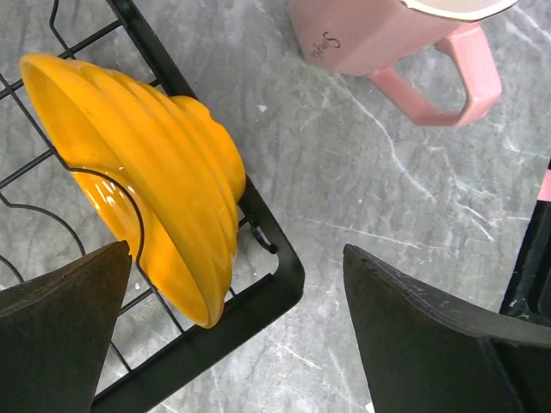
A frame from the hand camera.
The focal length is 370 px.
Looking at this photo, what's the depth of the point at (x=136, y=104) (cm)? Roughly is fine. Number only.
12
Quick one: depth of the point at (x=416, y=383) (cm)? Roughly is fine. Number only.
9
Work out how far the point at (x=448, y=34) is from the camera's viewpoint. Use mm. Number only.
147
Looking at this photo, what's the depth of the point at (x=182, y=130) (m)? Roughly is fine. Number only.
0.13
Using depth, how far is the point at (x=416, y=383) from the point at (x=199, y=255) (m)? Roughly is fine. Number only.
0.07
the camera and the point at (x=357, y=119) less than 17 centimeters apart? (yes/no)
No.
